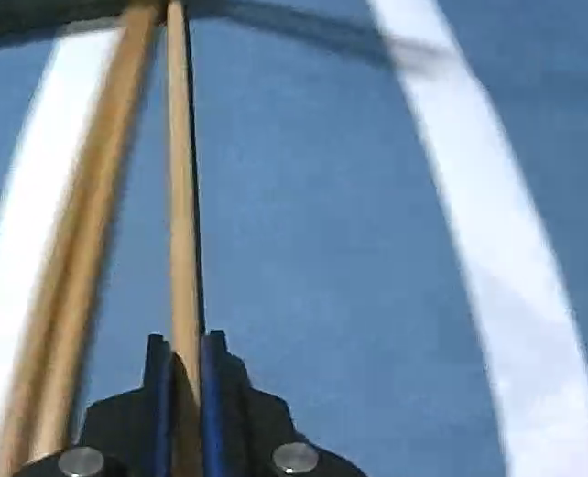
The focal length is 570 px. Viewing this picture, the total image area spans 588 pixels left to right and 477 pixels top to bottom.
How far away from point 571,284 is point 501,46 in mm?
110

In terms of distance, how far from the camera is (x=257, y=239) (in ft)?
0.509

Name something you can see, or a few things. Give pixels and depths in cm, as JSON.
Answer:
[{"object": "single chopstick", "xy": [185, 186], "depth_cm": 15.8}]

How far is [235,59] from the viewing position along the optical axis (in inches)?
7.92

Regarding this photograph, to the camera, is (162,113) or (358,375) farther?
(162,113)

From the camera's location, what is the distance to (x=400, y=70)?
0.199m

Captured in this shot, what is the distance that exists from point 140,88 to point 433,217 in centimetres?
11.0

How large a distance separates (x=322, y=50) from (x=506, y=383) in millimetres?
135

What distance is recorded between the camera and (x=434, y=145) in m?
0.177

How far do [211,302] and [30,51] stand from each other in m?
0.144

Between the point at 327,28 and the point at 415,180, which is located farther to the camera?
the point at 327,28

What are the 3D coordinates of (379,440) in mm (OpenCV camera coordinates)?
(21, 46, 124)

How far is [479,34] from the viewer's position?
21.4 cm

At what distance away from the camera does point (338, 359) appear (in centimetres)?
13.5

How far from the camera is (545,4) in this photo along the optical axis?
0.764ft

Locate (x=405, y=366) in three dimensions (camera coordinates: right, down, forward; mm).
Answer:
(28, 31, 134)

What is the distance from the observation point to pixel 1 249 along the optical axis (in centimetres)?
15.1

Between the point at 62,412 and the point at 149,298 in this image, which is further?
the point at 149,298
